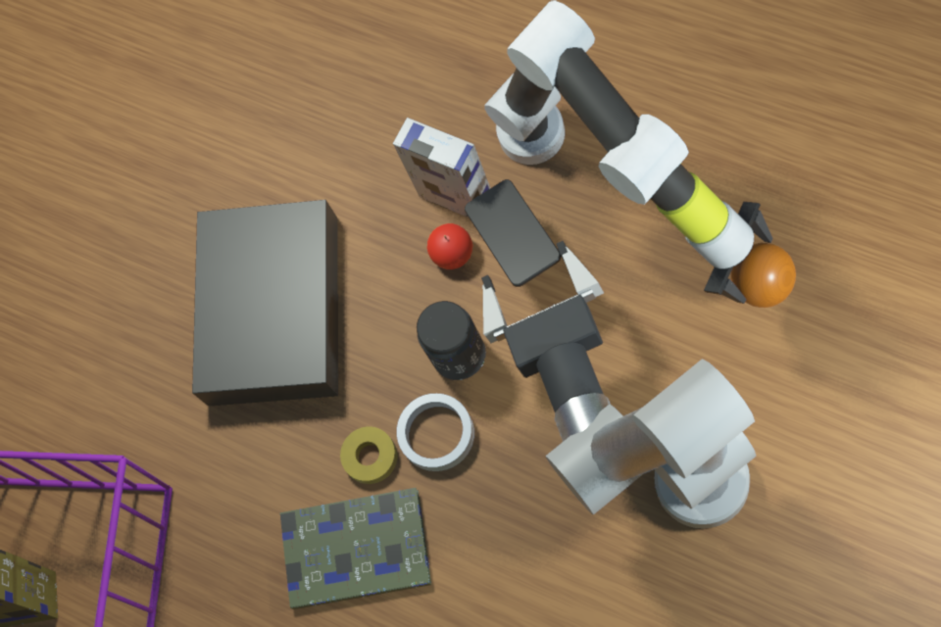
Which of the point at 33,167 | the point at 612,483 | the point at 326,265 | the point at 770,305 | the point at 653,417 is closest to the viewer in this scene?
the point at 653,417

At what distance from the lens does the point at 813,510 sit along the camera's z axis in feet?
6.33

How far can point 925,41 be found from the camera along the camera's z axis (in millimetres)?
2106

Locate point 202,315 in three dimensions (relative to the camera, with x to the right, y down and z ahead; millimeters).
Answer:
(-354, 3, 2077)

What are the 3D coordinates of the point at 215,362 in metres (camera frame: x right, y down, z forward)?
(-0.333, 0.065, 2.052)

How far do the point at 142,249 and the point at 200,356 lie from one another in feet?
0.74

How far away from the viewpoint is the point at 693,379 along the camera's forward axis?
166.1 centimetres

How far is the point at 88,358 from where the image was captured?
2157 mm

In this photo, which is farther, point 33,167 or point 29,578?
point 33,167

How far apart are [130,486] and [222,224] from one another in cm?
36.8

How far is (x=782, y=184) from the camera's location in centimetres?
207.4

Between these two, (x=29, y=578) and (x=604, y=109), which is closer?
(x=604, y=109)

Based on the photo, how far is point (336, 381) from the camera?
6.812 ft

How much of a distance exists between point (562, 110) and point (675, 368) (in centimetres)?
40.3

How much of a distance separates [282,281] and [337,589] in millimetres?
408

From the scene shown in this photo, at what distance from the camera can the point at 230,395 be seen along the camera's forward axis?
205.9cm

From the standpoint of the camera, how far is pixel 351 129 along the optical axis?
86.77 inches
